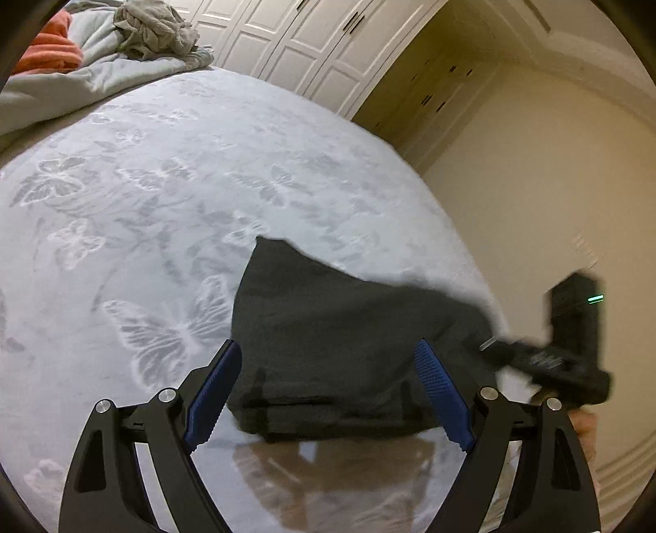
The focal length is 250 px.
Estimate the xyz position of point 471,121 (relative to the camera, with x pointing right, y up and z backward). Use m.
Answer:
(1.585, 1.723, -2.138)

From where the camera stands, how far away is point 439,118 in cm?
263.2

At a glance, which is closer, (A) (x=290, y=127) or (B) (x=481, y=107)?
(A) (x=290, y=127)

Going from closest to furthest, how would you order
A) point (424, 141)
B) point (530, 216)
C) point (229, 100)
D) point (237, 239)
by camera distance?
point (237, 239) → point (229, 100) → point (530, 216) → point (424, 141)

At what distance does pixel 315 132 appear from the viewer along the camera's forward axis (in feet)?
2.549

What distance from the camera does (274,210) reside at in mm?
364

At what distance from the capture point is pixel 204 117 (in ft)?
1.530

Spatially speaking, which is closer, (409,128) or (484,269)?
(484,269)

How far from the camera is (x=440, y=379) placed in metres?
0.084

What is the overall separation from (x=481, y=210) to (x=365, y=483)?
2333mm

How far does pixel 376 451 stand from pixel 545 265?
1.836 meters

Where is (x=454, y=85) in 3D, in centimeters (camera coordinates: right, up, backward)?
(168.7, 258.6, -241.7)

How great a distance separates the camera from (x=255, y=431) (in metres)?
0.164

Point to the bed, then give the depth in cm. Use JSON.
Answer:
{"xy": [163, 184], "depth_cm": 27.4}

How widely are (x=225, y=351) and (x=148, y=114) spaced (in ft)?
1.941

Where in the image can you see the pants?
(328, 328)

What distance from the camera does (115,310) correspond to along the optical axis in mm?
155

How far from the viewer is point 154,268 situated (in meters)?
0.202

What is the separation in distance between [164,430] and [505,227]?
7.343 feet
